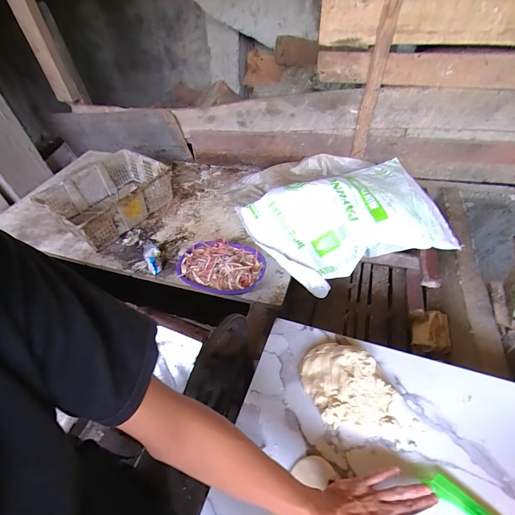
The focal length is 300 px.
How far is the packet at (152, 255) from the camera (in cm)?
112.9
